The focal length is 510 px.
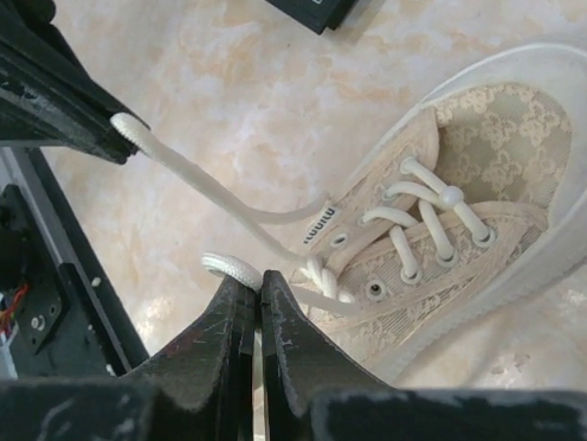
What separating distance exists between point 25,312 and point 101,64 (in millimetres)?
256

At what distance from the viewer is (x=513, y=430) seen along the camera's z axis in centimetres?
3.3

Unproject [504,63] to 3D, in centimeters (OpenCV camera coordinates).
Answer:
(8.7, -6.5, 21.2)

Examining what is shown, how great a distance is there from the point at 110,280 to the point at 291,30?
25.2 cm

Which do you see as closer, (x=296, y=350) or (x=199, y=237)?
(x=296, y=350)

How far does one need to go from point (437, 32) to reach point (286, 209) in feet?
0.453

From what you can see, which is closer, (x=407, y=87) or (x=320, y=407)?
(x=320, y=407)

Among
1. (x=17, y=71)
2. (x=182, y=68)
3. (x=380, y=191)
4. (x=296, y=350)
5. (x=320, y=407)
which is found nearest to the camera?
(x=320, y=407)

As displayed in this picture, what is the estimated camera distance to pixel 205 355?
3.34 inches

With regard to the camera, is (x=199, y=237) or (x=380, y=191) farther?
(x=199, y=237)

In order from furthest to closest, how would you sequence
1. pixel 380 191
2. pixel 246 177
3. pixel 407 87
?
1. pixel 246 177
2. pixel 407 87
3. pixel 380 191

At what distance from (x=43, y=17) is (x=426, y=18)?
0.677 ft

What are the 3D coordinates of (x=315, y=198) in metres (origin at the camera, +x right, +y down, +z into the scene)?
(0.013, -0.014, 0.319)

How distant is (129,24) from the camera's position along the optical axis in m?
0.479

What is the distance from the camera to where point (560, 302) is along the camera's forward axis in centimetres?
23.2

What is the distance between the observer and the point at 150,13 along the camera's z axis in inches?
18.10

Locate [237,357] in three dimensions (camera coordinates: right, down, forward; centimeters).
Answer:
(-1.0, 2.3, 8.7)

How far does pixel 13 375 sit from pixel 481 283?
473mm

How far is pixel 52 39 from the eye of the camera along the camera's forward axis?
170mm

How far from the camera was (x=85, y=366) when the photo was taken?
1.402 feet

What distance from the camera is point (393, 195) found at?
0.226m

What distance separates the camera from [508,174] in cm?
21.8

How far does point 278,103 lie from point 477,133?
159mm
